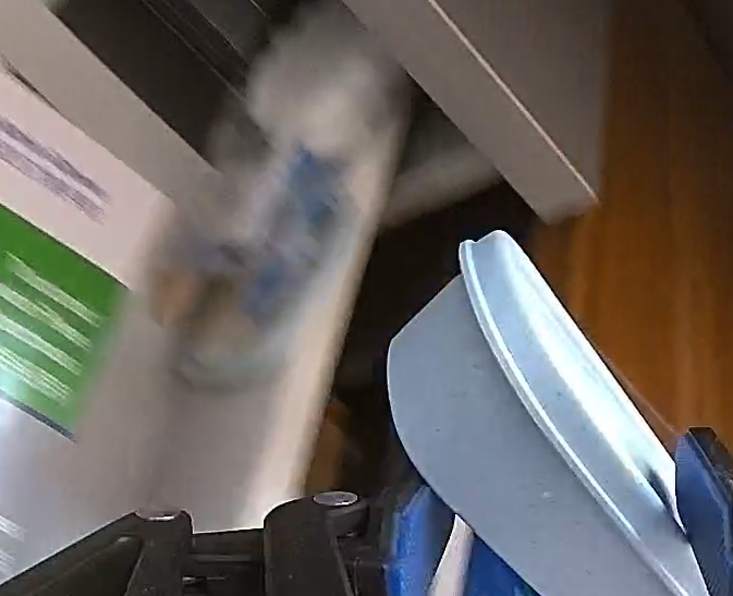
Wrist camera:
What's the depth to the spot at (575, 118)? Roughly is fine.
Answer:
The range from the camera to the spot at (575, 118) is 295 mm.
Which is farther from the spot the photo was taken from, the spot at (436, 51) or the spot at (587, 80)?
Answer:
Of the spot at (436, 51) and the spot at (587, 80), the one sitting further away is the spot at (587, 80).
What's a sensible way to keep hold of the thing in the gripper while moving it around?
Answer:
Grip it firmly by its side wall
Of the tray at (535, 461) and the spot at (541, 203), which one is farther from the camera?
Answer:
Of the two, the spot at (541, 203) and the tray at (535, 461), the farther is the spot at (541, 203).
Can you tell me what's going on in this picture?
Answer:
A gripper with blue-tipped fingers holds a pale blue-grey dish-like object tilted on its side, with a motion-blurred pale surface, a green and white printed panel and a brown wood-like surface behind it.
